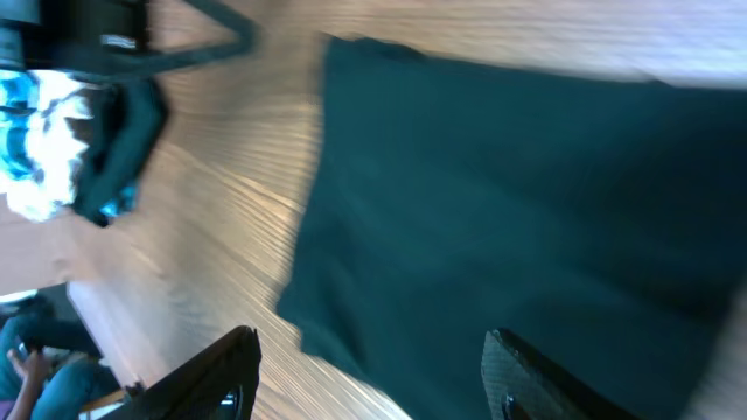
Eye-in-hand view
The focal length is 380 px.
left or right the dark fabric located at (528, 208) = right
